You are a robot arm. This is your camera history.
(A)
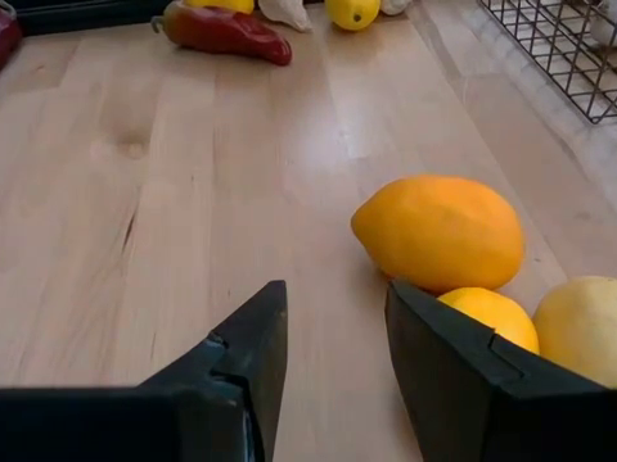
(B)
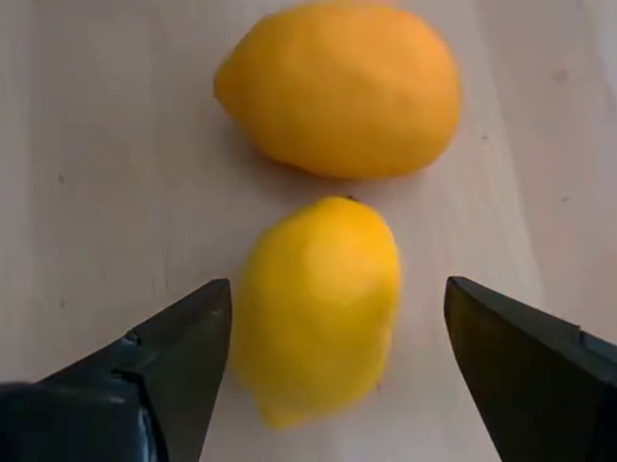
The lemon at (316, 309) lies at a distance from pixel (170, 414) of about 5 cm.
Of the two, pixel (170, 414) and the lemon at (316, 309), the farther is the lemon at (316, 309).
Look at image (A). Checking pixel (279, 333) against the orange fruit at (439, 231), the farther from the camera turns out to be the orange fruit at (439, 231).
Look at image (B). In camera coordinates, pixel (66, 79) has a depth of 16 cm.
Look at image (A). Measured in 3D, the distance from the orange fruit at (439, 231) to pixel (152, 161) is 21 cm.
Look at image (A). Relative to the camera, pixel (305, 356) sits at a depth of 20 cm.
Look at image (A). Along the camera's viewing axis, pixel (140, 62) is 38 cm out.
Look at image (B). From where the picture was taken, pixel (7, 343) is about 14 cm away.
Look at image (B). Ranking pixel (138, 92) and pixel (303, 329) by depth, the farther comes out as pixel (138, 92).
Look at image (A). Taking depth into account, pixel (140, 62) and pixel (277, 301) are 37 cm apart.
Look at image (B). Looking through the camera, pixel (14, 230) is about 15 cm away.
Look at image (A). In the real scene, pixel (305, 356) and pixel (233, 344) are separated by 13 cm, point to point.
